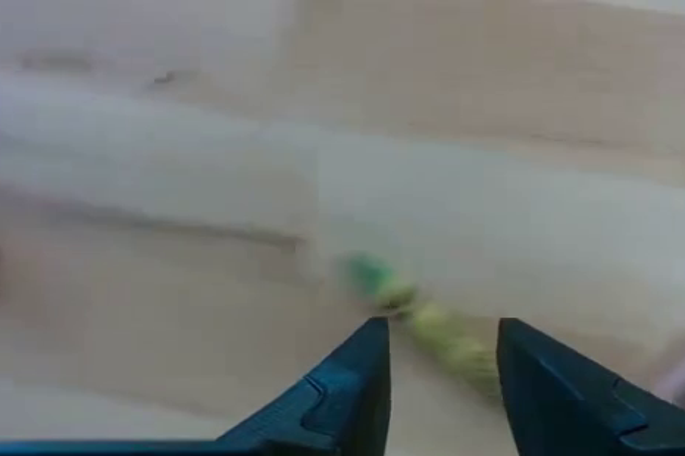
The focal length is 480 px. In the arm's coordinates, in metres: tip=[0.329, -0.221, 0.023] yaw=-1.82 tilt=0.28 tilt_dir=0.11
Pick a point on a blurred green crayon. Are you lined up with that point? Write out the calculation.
Blurred green crayon: pixel (421, 324)
Going straight down, the gripper lands at: (456, 321)
Error right in the image ≈ -0.010 m
Error up in the image ≈ -0.001 m
Image right, in the arm's axes = (cos(yaw), sin(yaw)) = (cos(-1.82), sin(-1.82)) = (-0.247, -0.969)
Image up, in the arm's axes = (-sin(yaw), cos(yaw)) = (0.969, -0.247)
Move = error right × image right + error up × image up = -0.010 × (-0.247, -0.969) + (-0.001) × (0.969, -0.247) = (0.002, 0.010) m
New position = tip + move = (0.329, -0.221) + (0.002, 0.010) = (0.331, -0.211) m
Distance to move = √(0.002² + 0.010²) = 0.010 m
Lined up (within 0.02 m)? 0.010 < 0.02, so yes
